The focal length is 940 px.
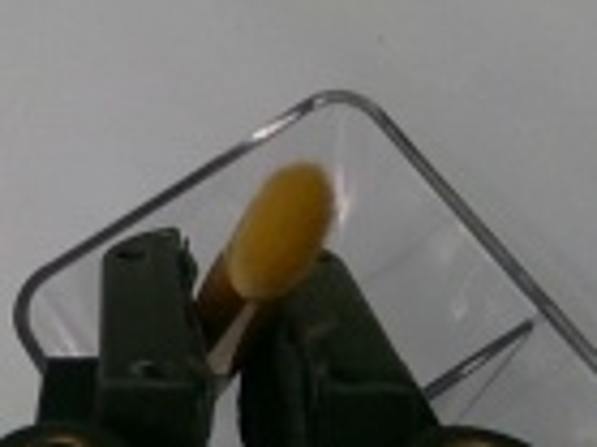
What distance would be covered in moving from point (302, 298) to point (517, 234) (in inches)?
6.37

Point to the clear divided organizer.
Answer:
[414,165]

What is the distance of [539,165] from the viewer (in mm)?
251

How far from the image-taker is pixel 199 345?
0.278ft

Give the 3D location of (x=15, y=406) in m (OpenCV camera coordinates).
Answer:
(-0.070, 0.045, 0.223)

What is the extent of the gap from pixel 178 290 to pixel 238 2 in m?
0.192

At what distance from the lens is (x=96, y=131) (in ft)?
0.834

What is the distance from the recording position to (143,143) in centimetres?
25.3

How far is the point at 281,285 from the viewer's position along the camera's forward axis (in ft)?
0.285

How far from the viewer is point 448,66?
0.262 meters

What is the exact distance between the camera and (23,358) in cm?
22.8

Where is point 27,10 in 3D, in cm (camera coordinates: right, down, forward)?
(-8.1, -6.4, 27.1)

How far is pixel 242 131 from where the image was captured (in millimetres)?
254
